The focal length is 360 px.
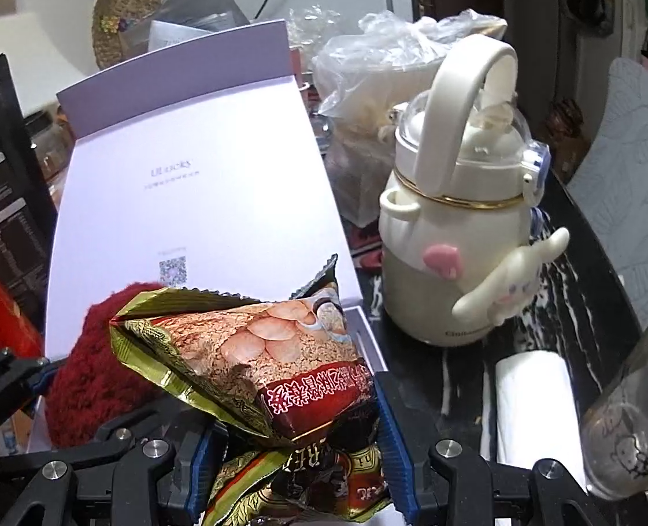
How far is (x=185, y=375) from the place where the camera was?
7.4 cm

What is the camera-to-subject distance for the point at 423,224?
17.9 cm

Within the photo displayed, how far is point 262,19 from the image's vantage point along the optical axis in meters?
0.687

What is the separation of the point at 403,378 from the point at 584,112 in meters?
2.237

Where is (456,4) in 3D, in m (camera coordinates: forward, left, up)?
(2.525, -1.270, 2.430)

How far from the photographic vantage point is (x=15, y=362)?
0.136 metres

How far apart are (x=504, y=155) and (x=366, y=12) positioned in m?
0.720

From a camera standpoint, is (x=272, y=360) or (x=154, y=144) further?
(x=154, y=144)

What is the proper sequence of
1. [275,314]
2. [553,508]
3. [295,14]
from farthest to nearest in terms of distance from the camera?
[295,14], [275,314], [553,508]

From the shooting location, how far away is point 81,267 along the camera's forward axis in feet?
0.700

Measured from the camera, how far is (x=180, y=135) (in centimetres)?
26.1

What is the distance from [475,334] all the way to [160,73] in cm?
32.5

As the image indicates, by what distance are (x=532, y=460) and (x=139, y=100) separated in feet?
1.298

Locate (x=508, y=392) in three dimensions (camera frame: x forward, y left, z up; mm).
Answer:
(184, -113, -76)

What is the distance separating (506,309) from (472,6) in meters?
3.614

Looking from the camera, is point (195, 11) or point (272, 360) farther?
point (195, 11)

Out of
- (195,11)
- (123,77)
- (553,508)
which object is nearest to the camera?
(553,508)

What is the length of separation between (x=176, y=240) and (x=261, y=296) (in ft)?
0.235

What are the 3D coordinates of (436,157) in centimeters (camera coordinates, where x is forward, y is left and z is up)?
(15.0, -5.1, 4.8)

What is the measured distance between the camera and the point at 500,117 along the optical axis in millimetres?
153

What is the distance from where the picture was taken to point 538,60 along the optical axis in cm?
222.4

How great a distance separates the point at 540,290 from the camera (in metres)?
0.270

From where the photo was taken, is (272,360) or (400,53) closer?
(272,360)
